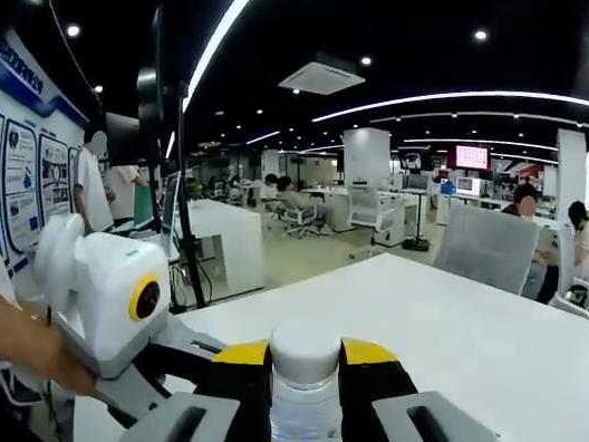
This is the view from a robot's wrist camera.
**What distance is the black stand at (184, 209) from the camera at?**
Approx. 81.7 centimeters

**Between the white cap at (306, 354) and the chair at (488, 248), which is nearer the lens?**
The white cap

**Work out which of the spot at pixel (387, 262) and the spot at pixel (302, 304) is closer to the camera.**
The spot at pixel (302, 304)

